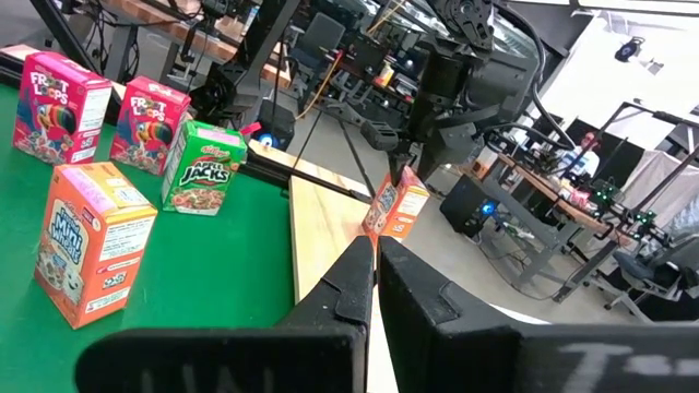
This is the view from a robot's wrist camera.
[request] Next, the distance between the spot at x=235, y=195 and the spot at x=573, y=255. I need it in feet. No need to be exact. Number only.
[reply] 12
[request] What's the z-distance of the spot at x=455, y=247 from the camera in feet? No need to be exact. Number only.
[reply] 10
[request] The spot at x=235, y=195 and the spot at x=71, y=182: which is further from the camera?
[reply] spot at x=235, y=195
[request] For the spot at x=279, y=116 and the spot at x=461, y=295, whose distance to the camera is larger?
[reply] spot at x=279, y=116
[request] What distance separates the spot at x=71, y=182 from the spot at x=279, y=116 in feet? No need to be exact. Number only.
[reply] 7
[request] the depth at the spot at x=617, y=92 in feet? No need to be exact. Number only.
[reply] 13
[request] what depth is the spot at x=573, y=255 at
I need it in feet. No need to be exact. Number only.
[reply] 11
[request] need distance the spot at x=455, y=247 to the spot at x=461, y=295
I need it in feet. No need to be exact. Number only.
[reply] 10
